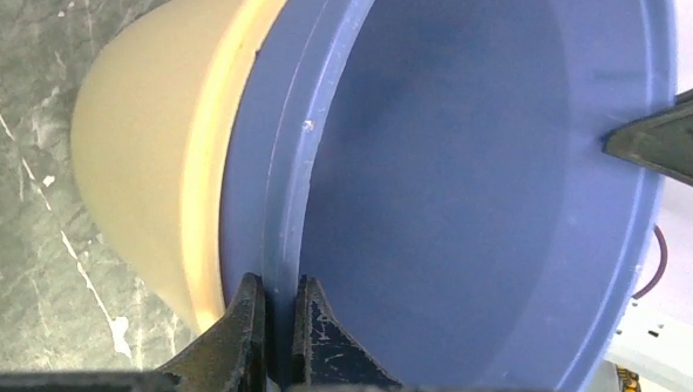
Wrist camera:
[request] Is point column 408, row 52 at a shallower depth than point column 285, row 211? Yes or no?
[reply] no
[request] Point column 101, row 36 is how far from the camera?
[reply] ~0.379 metres
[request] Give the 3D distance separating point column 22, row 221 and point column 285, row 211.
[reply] ~0.317 metres
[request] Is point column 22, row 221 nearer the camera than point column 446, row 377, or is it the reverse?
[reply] point column 446, row 377
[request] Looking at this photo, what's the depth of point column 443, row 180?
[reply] ~0.298 metres
